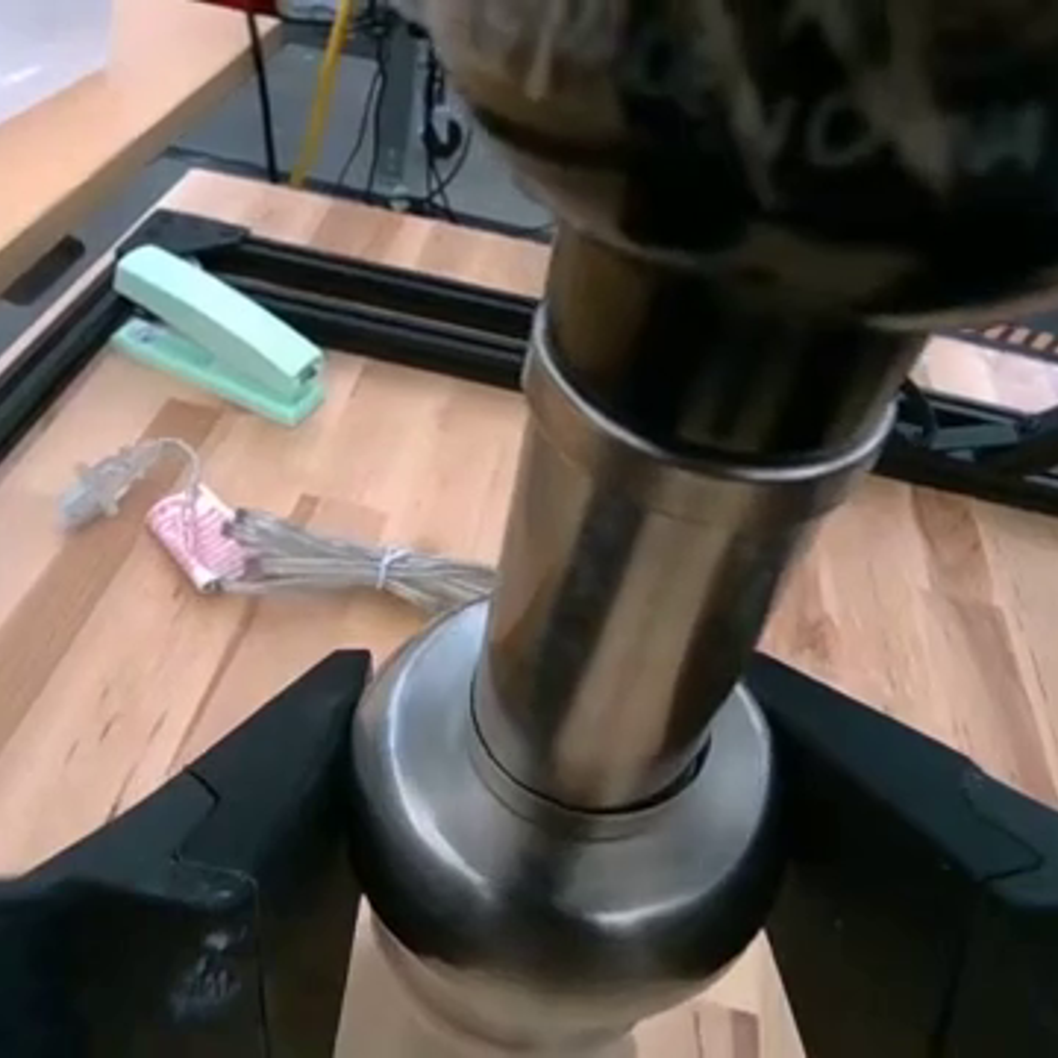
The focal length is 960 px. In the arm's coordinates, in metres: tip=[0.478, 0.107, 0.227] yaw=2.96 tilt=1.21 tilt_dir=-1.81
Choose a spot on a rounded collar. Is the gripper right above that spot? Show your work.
Rounded collar: pixel (551, 839)
Where the gripper would land: below the image
Offset right in the image ≈ -0.005 m
Offset up in the image ≈ -0.026 m (measured in the arm's xy plane; from this camera angle, the point appears above the landing spot)
Image right, in the arm's axes = (cos(yaw), sin(yaw)) = (cos(2.96), sin(2.96)) = (-0.984, 0.181)
Image up, in the arm's axes = (-sin(yaw), cos(yaw)) = (-0.181, -0.984)
Move = offset right · image right + offset up · image up = -0.005 · (-0.984, 0.181) + (-0.026) · (-0.181, -0.984) = (0.010, 0.025) m
Goal = tip + move = (0.478, 0.107) + (0.010, 0.025) = (0.488, 0.132) m
Length of the move = √(0.010² + 0.025²) = 0.027 m
Lined up (within 0.02 m)? 0.027 ≥ 0.02, so no
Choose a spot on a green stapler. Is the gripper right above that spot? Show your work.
Green stapler: pixel (221, 318)
Where the gripper would land: below the image
Offset right in the image ≈ -0.105 m
Offset up in the image ≈ 0.317 m
Image right, in the arm's axes = (cos(yaw), sin(yaw)) = (cos(2.96), sin(2.96)) = (-0.984, 0.181)
Image up, in the arm's axes = (-sin(yaw), cos(yaw)) = (-0.181, -0.984)
Move = offset right · image right + offset up · image up = -0.105 · (-0.984, 0.181) + 0.317 · (-0.181, -0.984) = (0.046, -0.331) m
Goal = tip + move = (0.478, 0.107) + (0.046, -0.331) = (0.524, -0.224) m
Length of the move = √(0.046² + (-0.331)²) = 0.334 m
Lined up (within 0.02 m)? 0.334 ≥ 0.02, so no
